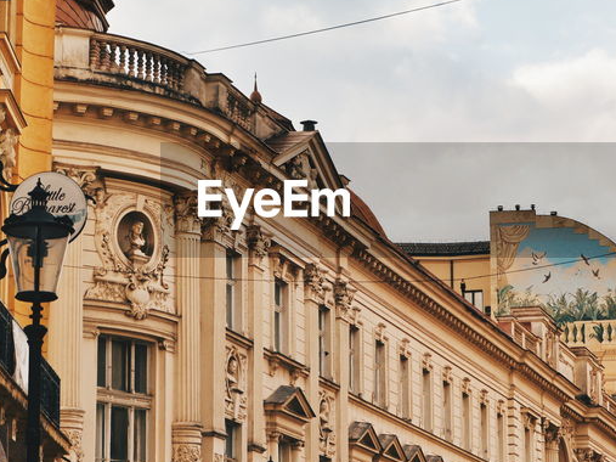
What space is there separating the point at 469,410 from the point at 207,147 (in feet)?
74.3

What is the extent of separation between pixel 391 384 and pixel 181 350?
1398cm

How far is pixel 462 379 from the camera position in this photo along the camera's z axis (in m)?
60.8

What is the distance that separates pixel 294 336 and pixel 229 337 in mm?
4747

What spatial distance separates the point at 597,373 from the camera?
3097 inches

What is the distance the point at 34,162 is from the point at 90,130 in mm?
10752

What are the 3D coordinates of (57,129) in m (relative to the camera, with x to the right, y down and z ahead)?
(-4.89, -1.99, 38.79)

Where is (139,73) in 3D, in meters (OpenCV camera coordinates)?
(-3.42, -3.19, 40.08)

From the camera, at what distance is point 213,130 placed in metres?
41.0

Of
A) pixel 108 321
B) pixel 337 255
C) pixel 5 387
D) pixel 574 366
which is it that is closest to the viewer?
pixel 5 387

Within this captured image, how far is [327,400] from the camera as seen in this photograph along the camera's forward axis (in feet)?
158

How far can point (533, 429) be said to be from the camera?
69.6m

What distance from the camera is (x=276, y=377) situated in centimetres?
4510

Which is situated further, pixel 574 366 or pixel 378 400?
pixel 574 366

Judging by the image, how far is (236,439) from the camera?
4240 centimetres

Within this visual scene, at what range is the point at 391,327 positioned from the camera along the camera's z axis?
53907 millimetres

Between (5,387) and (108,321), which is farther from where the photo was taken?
(108,321)

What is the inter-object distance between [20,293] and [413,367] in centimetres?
3941

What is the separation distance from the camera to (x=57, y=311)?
38.0 meters

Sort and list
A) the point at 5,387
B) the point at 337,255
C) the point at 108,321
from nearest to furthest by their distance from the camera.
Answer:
the point at 5,387 < the point at 108,321 < the point at 337,255

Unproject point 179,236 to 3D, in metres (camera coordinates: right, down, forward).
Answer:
(-2.66, 0.11, 40.97)

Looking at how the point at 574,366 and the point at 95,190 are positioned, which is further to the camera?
the point at 574,366

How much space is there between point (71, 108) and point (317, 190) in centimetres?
937
